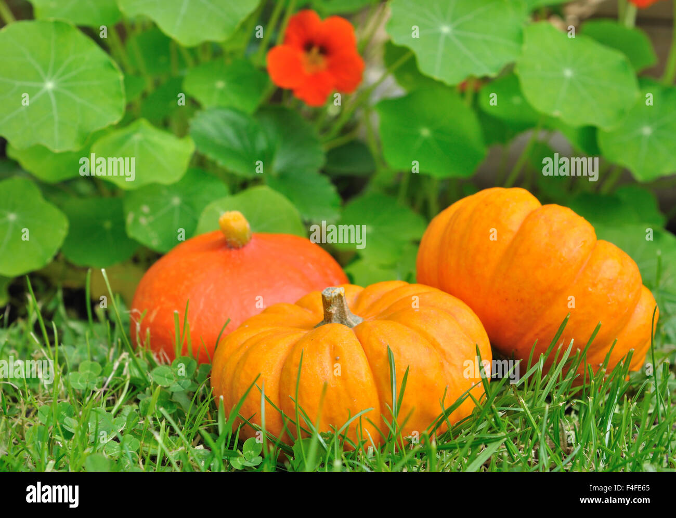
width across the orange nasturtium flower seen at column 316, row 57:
56 mm.
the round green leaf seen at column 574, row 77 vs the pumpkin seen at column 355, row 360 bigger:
The pumpkin.
